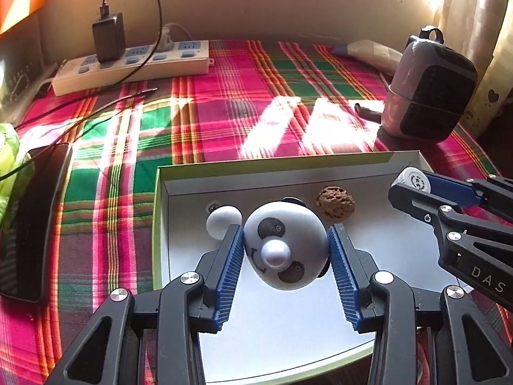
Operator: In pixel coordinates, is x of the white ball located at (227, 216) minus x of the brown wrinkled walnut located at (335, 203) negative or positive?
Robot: Negative.
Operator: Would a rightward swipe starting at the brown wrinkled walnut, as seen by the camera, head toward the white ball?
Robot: No.
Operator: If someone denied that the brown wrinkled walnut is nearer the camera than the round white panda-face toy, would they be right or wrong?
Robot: Right.
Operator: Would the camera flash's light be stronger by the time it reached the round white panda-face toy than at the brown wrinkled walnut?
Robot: Yes.
